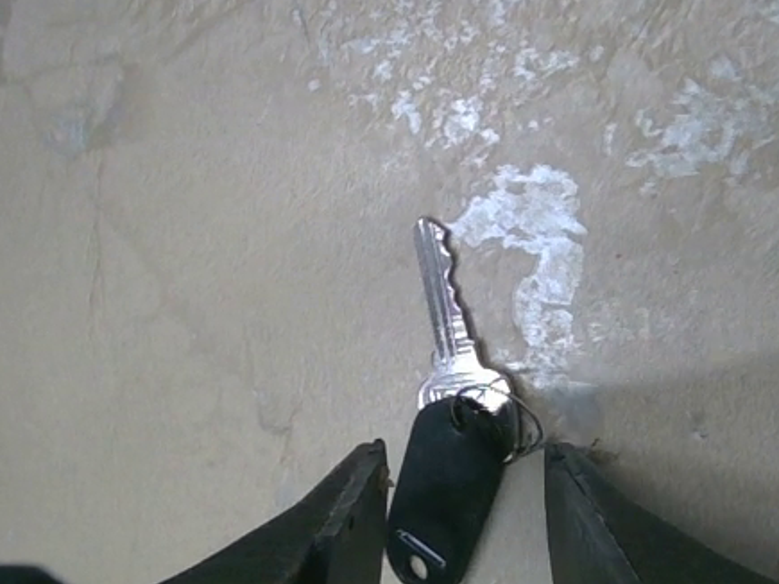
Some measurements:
Is the pointing axis of your fingers within 20 mm of the key near (x=459, y=446)? Return a boolean.
True
how far do I still have to push forward to be even with the key near (x=459, y=446)
(in mm)
7 mm
